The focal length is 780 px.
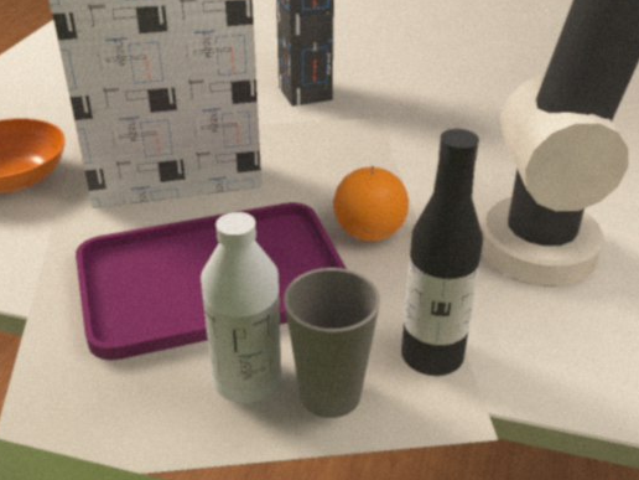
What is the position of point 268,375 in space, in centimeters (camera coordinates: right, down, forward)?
(-4.5, 11.7, 67.6)

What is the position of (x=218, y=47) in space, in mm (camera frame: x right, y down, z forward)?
(-109, -208, 847)

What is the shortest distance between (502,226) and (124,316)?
40.7 centimetres

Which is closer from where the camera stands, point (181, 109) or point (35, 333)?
point (35, 333)

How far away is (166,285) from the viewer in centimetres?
80.9

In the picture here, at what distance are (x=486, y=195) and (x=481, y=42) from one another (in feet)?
1.575

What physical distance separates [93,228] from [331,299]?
1.167 feet

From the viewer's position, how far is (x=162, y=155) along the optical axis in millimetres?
907

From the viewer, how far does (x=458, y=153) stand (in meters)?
0.589

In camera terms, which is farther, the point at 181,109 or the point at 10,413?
the point at 181,109

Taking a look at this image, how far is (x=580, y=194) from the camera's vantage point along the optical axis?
755 millimetres

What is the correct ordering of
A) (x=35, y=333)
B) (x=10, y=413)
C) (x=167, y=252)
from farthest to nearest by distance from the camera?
1. (x=167, y=252)
2. (x=35, y=333)
3. (x=10, y=413)

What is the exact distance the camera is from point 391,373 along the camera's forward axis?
2.343ft

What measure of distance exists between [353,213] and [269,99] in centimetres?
38.7

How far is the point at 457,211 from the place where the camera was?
0.618 m

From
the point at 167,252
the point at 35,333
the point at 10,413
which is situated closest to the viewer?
the point at 10,413

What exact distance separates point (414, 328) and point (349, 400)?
0.285ft

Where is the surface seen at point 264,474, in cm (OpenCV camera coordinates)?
(-12.3, 52.4, 174.4)

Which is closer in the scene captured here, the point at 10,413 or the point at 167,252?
the point at 10,413

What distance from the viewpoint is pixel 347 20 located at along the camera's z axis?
1413 mm

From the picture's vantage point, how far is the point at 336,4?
4.851 ft

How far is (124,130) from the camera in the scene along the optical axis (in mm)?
878

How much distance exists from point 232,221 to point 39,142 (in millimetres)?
512
